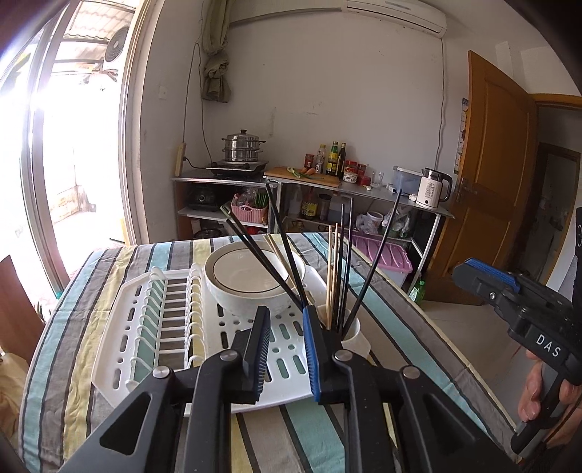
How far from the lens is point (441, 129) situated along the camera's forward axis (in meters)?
1.216

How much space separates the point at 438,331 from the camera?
34.1 centimetres

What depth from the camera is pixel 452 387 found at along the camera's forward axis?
23.2cm

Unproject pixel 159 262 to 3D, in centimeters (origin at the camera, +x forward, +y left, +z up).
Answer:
(44.4, 28.9, -1.7)

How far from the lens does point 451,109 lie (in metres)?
1.106

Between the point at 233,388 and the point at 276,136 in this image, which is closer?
the point at 233,388

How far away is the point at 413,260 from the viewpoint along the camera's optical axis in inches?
56.30

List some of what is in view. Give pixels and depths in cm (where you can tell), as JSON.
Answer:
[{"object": "striped tablecloth", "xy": [73, 346]}, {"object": "drying rack", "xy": [175, 328], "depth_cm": 29.6}]

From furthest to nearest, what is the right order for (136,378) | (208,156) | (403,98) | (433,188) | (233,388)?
1. (208,156)
2. (403,98)
3. (433,188)
4. (136,378)
5. (233,388)

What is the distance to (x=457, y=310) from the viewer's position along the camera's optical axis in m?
1.435

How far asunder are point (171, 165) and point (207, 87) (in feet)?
2.316

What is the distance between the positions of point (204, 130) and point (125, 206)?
877 millimetres

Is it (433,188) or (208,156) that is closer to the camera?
(433,188)

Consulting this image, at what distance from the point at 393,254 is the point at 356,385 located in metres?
1.534

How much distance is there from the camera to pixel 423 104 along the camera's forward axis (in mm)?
1163

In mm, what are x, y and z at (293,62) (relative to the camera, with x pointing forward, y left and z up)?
(1217, -40, 1449)

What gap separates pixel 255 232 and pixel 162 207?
69.7cm

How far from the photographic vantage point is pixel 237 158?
4.381 feet
